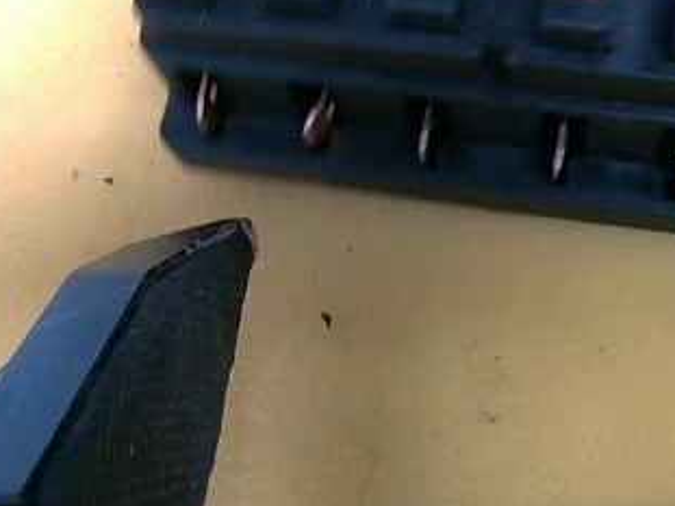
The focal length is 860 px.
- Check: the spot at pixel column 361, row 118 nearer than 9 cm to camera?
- No
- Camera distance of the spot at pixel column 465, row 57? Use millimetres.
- 100 mm
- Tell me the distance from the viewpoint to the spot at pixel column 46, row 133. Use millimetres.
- 137 mm
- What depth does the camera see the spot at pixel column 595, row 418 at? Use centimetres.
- 10.4 cm
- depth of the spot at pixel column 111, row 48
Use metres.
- 0.143 m
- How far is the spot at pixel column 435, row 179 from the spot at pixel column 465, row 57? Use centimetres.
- 1.9 cm
